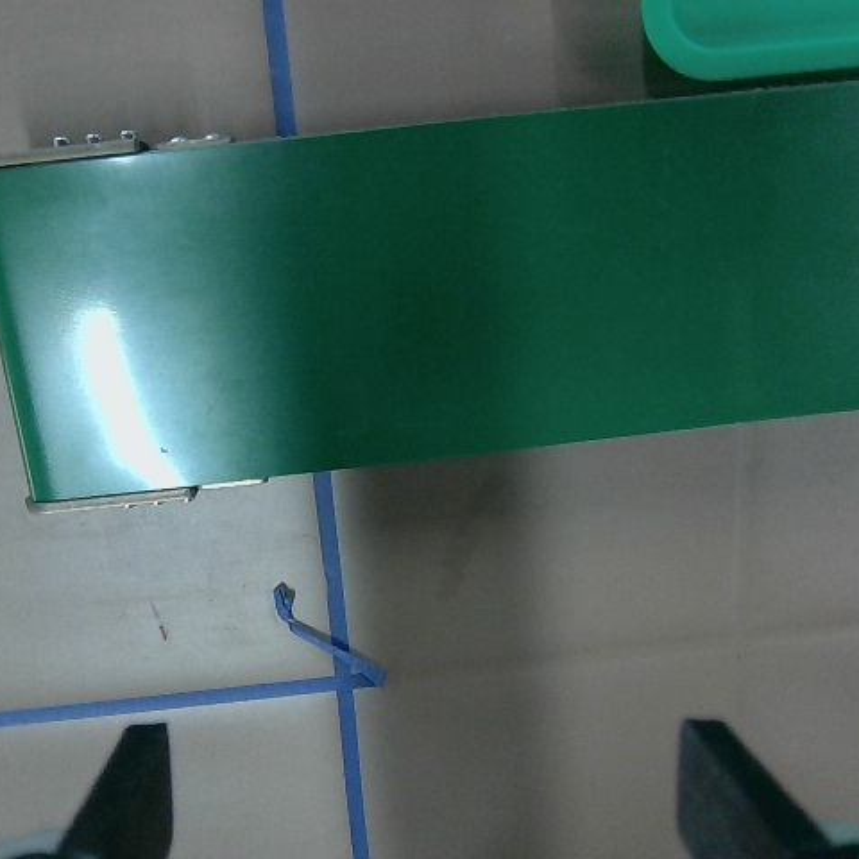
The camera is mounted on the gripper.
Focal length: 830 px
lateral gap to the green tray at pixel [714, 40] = right by 6.5 in
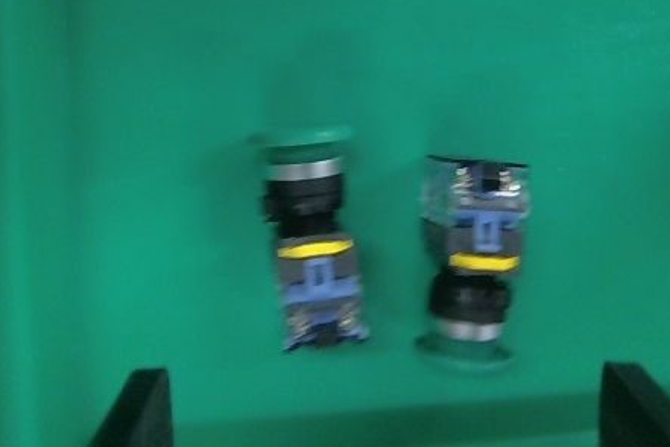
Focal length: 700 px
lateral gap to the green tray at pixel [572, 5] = right by 3.5 in
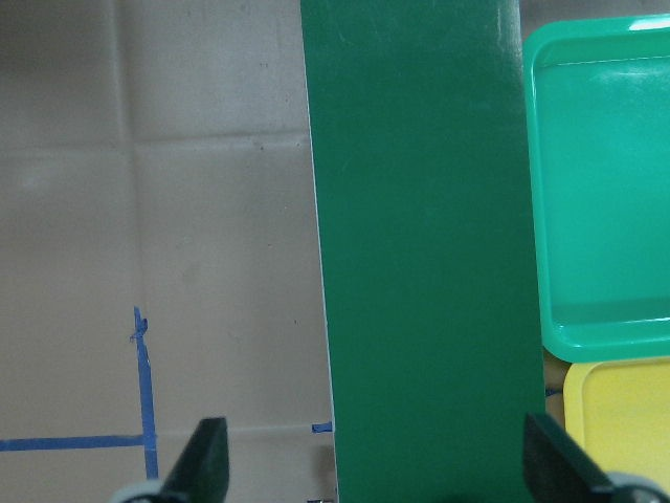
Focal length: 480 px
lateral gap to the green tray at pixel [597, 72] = right by 7.9 in
